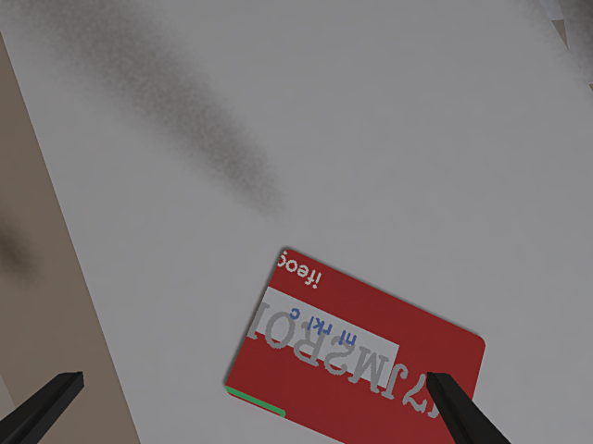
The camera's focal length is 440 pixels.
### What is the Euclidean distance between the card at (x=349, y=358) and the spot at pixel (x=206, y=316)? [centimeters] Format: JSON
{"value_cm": 5}

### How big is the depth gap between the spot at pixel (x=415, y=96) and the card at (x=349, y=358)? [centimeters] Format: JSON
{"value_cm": 4}

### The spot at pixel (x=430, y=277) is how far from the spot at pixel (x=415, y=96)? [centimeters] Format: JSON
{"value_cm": 8}

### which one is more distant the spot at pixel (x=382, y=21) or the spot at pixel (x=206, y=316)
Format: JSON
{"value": "spot at pixel (x=382, y=21)"}

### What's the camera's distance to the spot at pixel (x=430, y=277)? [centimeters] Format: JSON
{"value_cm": 17}

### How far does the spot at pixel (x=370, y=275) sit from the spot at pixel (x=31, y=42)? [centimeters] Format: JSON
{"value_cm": 15}

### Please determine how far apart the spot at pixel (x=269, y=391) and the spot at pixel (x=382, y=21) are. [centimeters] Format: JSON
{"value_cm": 16}

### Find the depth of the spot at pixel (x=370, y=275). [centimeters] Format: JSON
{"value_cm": 17}

